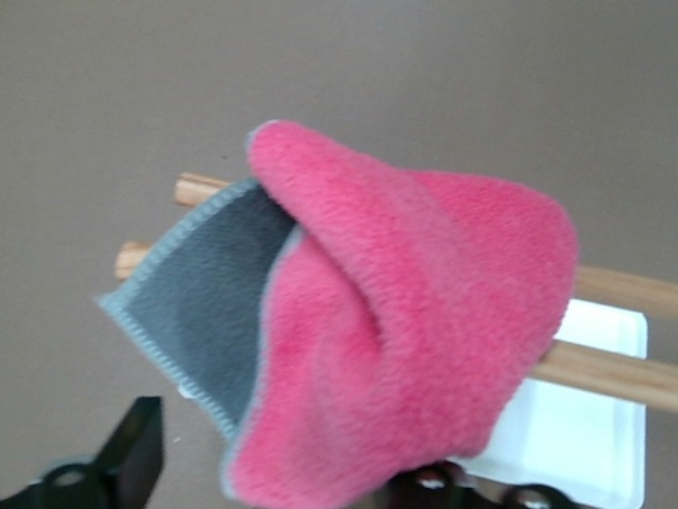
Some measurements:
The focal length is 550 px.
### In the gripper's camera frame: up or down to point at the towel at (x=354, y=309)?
up

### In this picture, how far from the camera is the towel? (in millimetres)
132

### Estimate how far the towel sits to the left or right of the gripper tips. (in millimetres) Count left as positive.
-23

